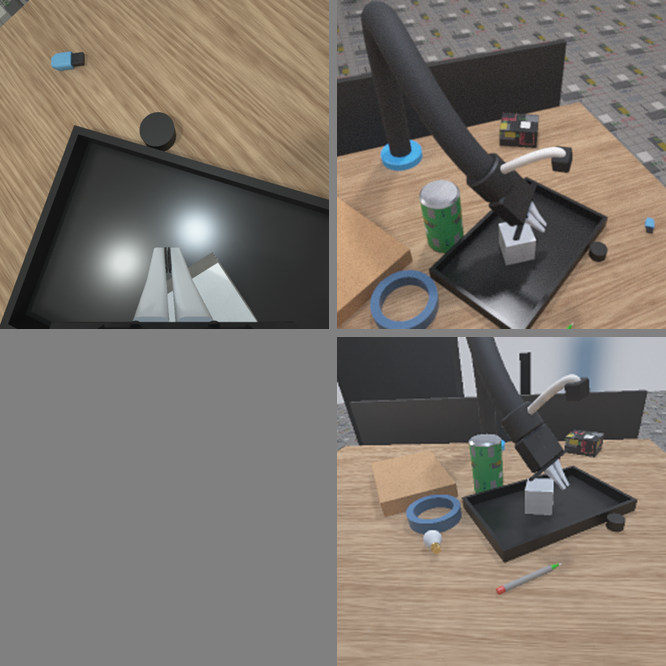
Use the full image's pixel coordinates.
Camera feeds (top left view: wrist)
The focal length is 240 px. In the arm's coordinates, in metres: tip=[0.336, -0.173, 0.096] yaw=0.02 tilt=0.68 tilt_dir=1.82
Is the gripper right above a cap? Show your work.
Cap: at (158, 131)
Going straight down, the gripper lands at: (173, 242)
Error right in the image ≈ -0.010 m
Error up in the image ≈ 0.094 m
Image right, in the arm's axes = (cos(yaw), sin(yaw)) = (cos(0.02), sin(0.02)) = (1.000, 0.020)
Image up, in the arm's axes = (-sin(yaw), cos(yaw)) = (-0.020, 1.000)
Move = error right · image right + error up · image up = -0.010 · (1.000, 0.020) + 0.094 · (-0.020, 1.000) = (-0.012, 0.094) m
New position = tip + move = (0.336, -0.173) + (-0.012, 0.094) = (0.324, -0.079) m
Distance to move = √((-0.012)² + 0.094²) = 0.095 m
Lined up (within 0.02 m)? 0.095 ≥ 0.02, so no
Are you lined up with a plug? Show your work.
Plug: at (67, 60)
Going straight down, the gripper lands at: (173, 242)
Error right in the image ≈ -0.102 m
Error up in the image ≈ 0.178 m
Image right, in the arm's axes = (cos(yaw), sin(yaw)) = (cos(0.02), sin(0.02)) = (1.000, 0.020)
Image up, in the arm's axes = (-sin(yaw), cos(yaw)) = (-0.020, 1.000)
Move = error right · image right + error up · image up = -0.102 · (1.000, 0.020) + 0.178 · (-0.020, 1.000) = (-0.106, 0.176) m
New position = tip + move = (0.336, -0.173) + (-0.106, 0.176) = (0.230, 0.003) m
Distance to move = √((-0.106)² + 0.176²) = 0.205 m
Lined up (within 0.02 m)? 0.205 ≥ 0.02, so no
